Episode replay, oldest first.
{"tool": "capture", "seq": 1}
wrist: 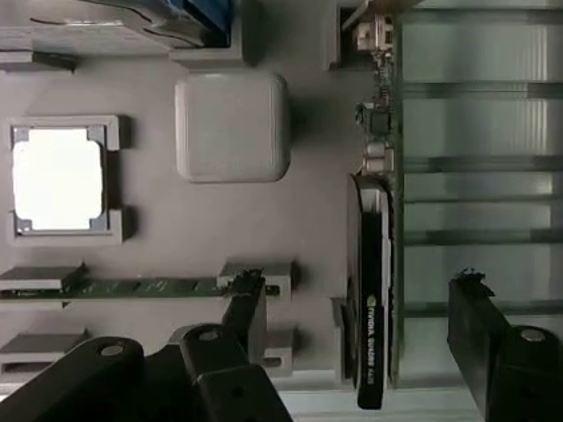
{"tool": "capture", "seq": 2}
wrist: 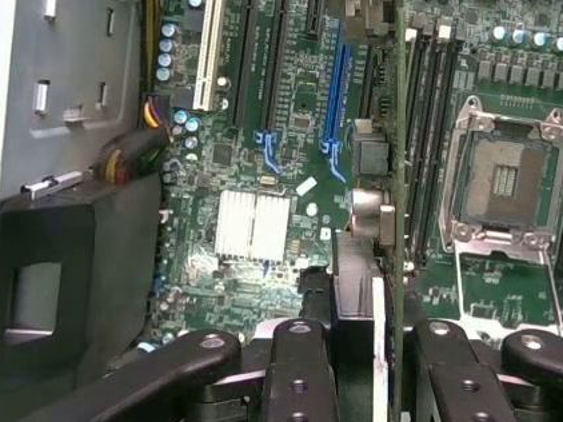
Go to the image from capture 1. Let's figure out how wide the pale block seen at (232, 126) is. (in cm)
2.9
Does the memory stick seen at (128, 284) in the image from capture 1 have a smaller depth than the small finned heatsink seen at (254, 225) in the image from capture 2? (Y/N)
Y
